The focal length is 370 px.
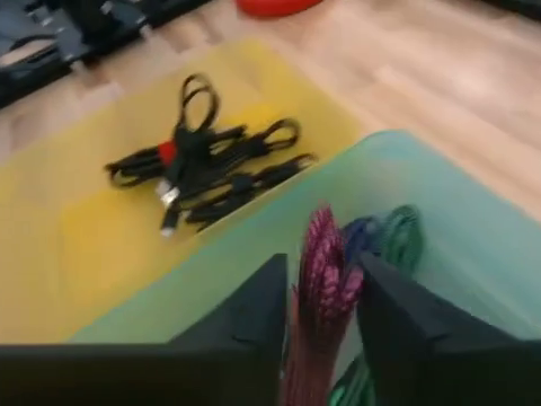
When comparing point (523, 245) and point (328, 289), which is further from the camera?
point (523, 245)

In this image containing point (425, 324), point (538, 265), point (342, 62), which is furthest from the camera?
point (342, 62)

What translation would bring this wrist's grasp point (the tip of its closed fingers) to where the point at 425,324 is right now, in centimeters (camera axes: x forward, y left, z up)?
(-4.5, -1.2, -0.2)

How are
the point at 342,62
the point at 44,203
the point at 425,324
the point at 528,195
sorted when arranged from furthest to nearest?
the point at 342,62, the point at 44,203, the point at 528,195, the point at 425,324

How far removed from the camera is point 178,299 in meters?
0.216

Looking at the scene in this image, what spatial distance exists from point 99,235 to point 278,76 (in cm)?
20.9

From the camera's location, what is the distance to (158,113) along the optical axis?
1.128 feet

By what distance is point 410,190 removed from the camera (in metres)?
0.226

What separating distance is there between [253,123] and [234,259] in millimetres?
178

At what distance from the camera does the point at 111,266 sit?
0.984 ft

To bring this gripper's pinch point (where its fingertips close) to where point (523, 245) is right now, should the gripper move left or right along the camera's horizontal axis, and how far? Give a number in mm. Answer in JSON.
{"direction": "right", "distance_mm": 114}

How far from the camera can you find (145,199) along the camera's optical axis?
1.100 feet

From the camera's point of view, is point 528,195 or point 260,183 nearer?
point 528,195

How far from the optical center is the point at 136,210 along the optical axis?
1.084ft

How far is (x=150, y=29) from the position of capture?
544 millimetres

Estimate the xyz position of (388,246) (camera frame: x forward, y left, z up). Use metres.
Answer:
(0.219, -0.072, -0.026)

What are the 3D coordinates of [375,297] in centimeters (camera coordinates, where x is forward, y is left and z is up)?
(8.3, -2.4, -2.2)

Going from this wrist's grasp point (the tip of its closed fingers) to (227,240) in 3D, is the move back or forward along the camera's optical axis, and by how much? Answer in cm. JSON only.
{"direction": "forward", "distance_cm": 10.0}

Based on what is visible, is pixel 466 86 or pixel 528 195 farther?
pixel 466 86

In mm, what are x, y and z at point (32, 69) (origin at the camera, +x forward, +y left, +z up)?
(522, 331, 186)

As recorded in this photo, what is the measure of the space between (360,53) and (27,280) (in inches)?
14.30

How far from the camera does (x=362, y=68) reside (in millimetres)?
369

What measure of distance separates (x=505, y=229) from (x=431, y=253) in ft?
0.180

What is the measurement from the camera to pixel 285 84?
1.053 ft

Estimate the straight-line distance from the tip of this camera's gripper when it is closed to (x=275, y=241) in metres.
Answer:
0.121

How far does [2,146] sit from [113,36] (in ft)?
0.672

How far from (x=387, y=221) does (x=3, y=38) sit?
2.553 ft
